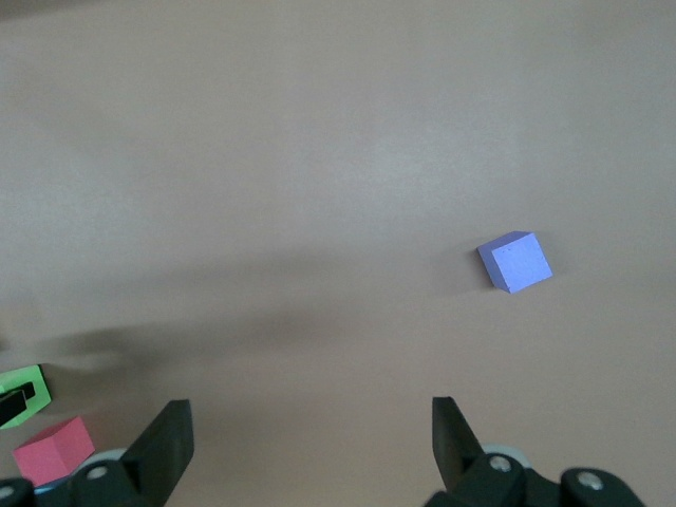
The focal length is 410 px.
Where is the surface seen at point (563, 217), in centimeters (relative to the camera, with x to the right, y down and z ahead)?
(30.8, -5.3, 56.1)

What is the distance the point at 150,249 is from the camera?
57.9cm

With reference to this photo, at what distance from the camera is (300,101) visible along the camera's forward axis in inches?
21.69

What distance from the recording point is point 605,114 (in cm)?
54.4

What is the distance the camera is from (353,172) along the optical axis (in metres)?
0.560

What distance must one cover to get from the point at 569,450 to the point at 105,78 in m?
0.849

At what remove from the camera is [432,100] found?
1.795 ft

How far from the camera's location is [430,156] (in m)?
0.556

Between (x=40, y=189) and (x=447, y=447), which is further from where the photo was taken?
(x=40, y=189)

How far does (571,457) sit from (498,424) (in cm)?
12.4

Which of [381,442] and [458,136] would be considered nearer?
[458,136]

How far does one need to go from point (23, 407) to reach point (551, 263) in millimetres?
742

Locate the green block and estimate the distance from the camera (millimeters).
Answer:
(39,398), 572 millimeters

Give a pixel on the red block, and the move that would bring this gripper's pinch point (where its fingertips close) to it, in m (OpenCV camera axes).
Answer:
[55,449], offset (-0.375, 0.203, 0.384)

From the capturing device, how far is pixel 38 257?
58.4 centimetres

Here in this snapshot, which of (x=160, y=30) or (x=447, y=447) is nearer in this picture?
(x=447, y=447)

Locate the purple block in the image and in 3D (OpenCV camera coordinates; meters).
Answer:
(514, 263), at (0.218, 0.010, 0.510)

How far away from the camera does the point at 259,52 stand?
0.545 metres

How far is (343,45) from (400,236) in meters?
0.266

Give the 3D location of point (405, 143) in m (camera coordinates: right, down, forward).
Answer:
(0.087, -0.152, 0.554)
